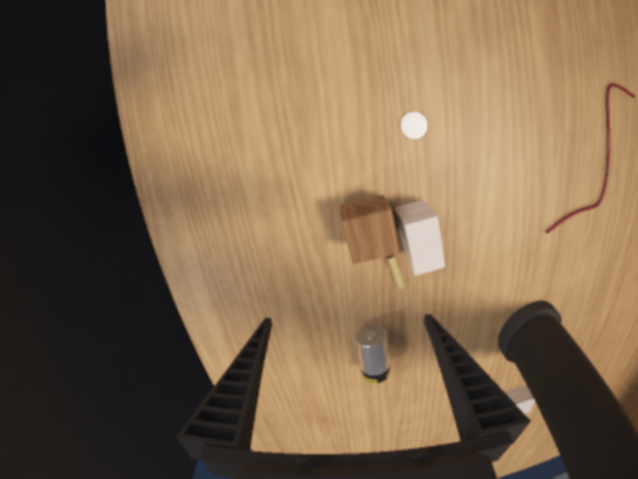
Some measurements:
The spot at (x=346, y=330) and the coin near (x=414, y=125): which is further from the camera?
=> Probably the spot at (x=346, y=330).
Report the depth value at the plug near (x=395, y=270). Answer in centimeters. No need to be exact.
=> Looks like 29 cm.
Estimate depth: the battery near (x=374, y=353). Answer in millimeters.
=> Roughly 297 mm from the viewpoint.
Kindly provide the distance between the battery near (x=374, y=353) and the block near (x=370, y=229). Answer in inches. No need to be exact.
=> 5 in or so.
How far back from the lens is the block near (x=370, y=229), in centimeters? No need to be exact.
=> It's about 24 cm away.
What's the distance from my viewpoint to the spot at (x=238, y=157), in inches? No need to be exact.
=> 10 in or so.
